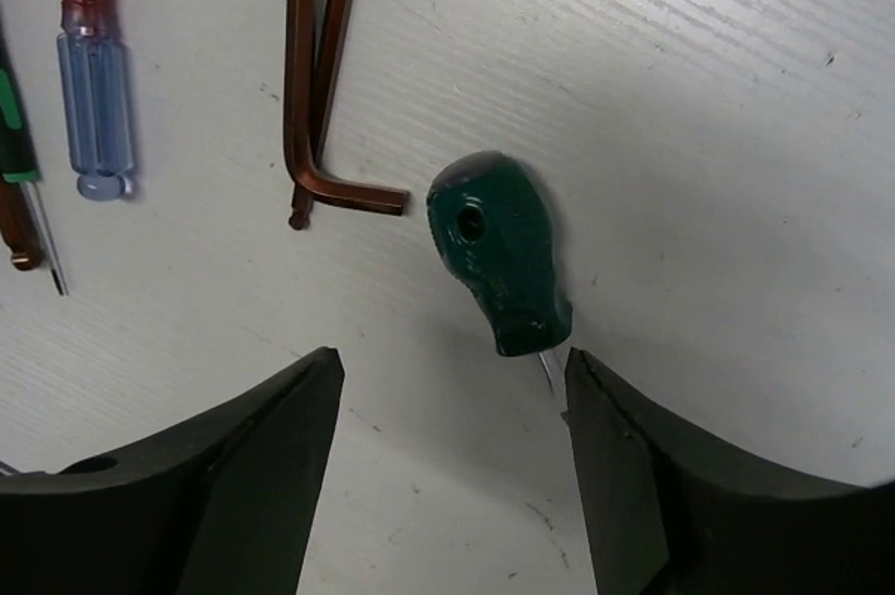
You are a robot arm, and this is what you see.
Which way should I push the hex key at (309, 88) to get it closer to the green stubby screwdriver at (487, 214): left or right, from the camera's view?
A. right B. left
A
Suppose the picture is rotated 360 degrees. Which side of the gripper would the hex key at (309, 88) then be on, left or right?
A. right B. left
B
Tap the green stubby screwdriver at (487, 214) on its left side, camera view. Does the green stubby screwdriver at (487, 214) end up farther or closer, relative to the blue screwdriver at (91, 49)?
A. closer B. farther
B
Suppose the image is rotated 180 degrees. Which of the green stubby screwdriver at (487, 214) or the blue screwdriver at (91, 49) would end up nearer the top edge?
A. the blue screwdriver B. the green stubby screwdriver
B
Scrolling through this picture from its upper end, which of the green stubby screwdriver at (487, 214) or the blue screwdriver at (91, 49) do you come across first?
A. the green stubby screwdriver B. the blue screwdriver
B
